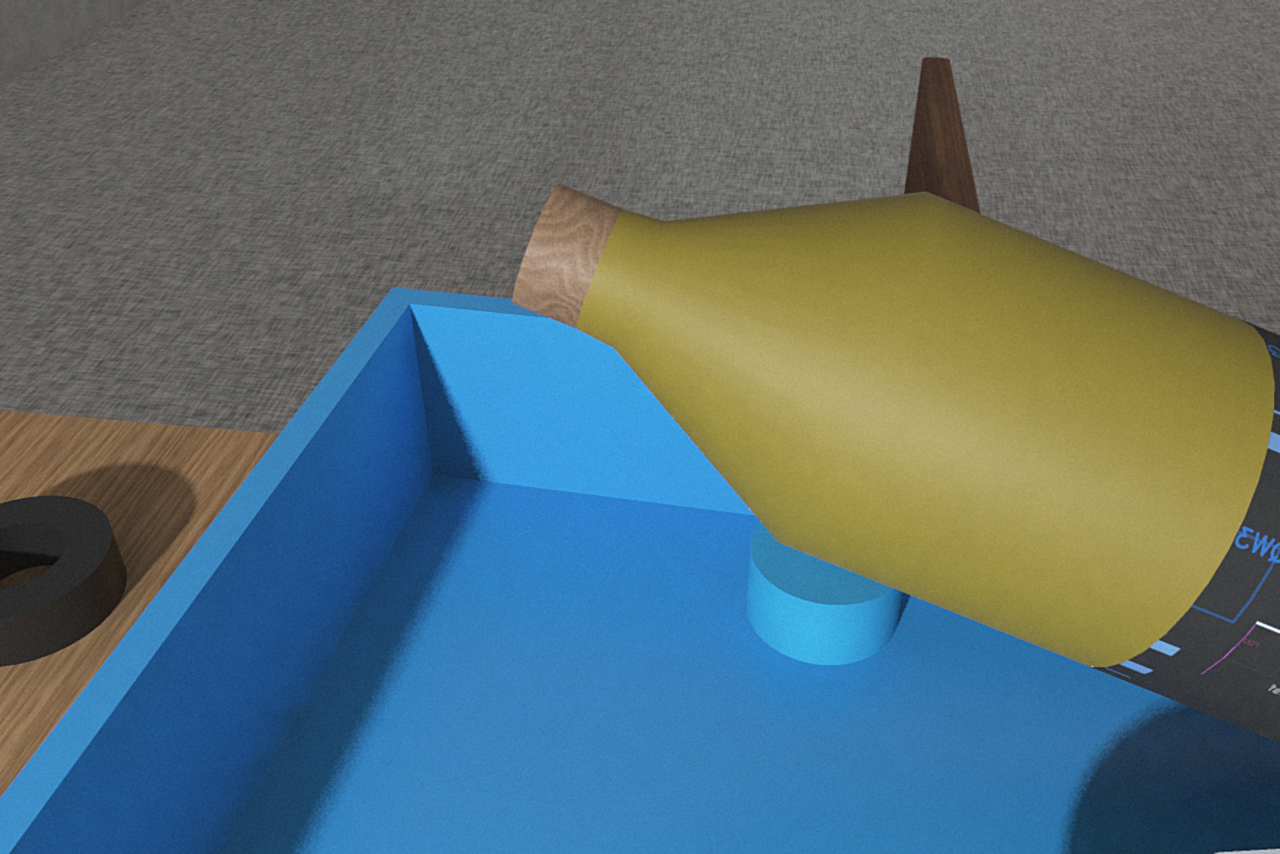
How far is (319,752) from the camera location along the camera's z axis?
1.083ft

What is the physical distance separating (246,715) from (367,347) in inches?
4.64

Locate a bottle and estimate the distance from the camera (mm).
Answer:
(963, 420), 233 mm

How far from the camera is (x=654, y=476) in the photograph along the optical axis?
0.411 metres

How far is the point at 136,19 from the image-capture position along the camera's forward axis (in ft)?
13.061

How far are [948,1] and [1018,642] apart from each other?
4.151 m

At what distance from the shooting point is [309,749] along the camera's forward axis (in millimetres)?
331

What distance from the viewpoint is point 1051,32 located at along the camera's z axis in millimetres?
3808

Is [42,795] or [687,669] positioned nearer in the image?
[42,795]

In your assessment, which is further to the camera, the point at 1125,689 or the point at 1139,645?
the point at 1125,689

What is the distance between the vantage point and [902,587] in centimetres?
26.6

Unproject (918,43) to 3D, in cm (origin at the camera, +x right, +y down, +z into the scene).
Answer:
(88.4, -121.7, 372.7)

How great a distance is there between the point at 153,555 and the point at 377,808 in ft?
0.466

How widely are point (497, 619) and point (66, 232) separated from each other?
268.0cm

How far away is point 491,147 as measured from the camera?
3.066m

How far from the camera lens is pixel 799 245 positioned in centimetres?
25.0

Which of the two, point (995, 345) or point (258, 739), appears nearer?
point (995, 345)

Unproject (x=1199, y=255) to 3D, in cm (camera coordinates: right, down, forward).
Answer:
(121.8, -37.3, 255.7)
